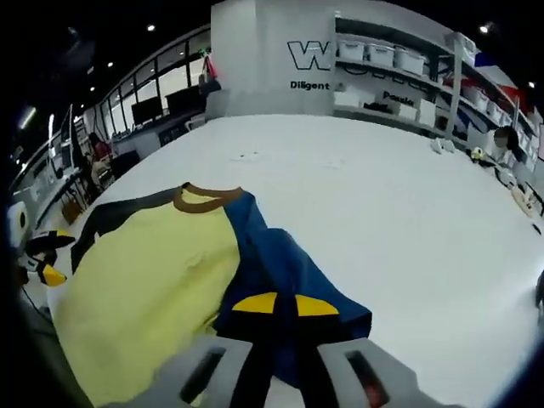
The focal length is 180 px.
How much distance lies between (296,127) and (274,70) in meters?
2.112

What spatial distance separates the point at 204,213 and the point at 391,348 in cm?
28.9

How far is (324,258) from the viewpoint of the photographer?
0.625 ft

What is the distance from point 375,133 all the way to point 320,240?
1.984 ft

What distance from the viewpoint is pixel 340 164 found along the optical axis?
36.5 centimetres

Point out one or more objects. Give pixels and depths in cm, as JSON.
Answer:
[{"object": "blue sleeve", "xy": [289, 272], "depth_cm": 12.7}, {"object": "white table", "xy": [408, 221], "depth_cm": 22.5}]

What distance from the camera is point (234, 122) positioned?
78.4 cm

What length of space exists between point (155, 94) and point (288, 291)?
4.894 meters

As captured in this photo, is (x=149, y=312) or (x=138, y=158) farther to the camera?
(x=138, y=158)

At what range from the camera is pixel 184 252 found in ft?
0.653

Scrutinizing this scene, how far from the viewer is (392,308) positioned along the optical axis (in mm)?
135

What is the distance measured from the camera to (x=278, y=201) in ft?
0.901

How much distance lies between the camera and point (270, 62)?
185.0 centimetres

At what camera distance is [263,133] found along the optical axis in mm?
567

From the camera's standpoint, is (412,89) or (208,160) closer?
(208,160)

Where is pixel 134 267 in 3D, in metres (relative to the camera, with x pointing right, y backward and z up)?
(-0.202, -0.175, -0.075)

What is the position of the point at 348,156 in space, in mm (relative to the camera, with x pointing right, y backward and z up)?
(159, -400, 135)

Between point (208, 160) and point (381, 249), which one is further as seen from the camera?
point (208, 160)
